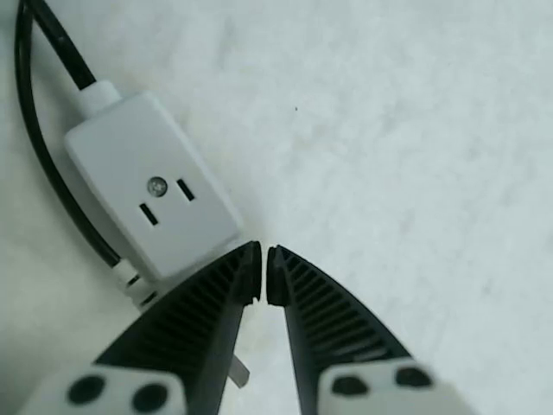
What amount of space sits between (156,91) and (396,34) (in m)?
0.09

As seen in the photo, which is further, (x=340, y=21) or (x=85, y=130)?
(x=340, y=21)

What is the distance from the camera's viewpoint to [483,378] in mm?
153

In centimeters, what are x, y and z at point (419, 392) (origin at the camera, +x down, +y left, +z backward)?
(3.3, -2.4, -7.0)

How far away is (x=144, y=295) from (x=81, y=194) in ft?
0.13

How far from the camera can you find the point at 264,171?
133 mm

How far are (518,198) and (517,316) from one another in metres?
0.05

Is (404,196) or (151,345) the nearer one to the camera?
(151,345)

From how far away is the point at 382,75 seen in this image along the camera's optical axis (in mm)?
139

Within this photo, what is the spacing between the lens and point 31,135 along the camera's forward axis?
11.7cm

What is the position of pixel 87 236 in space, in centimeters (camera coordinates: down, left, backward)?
(0.9, 6.1, -12.1)

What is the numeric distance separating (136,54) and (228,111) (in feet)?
0.11

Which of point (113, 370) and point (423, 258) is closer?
point (113, 370)

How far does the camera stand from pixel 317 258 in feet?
0.45

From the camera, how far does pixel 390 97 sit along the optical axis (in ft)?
0.46

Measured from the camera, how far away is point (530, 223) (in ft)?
0.50

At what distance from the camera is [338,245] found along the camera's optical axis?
0.14 metres

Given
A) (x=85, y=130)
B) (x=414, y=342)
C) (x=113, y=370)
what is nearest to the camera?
(x=113, y=370)

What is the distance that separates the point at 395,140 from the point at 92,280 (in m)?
0.11

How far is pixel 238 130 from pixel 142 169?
37mm

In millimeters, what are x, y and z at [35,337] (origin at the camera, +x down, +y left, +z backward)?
(41, 79, -123)

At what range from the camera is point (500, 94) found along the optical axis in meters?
0.15

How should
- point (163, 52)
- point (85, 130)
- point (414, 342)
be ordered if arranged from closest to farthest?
point (85, 130) < point (163, 52) < point (414, 342)
